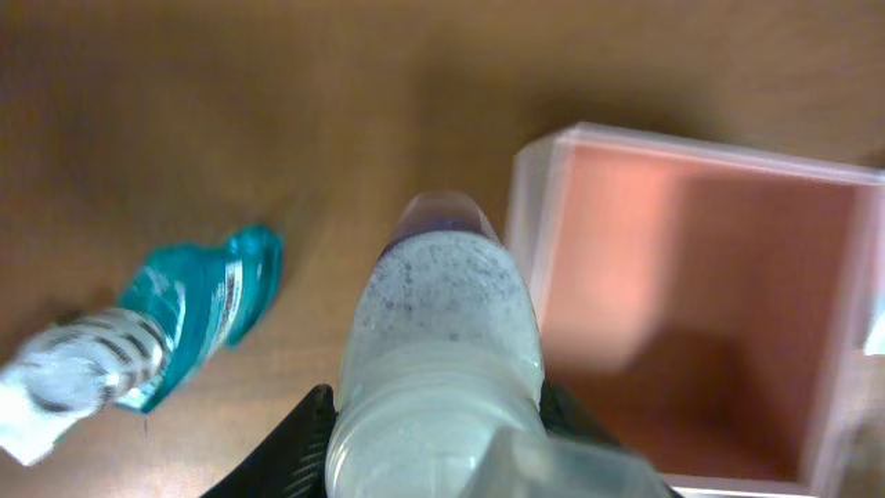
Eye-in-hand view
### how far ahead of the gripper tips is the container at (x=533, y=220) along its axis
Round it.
Roughly 0.19 m.

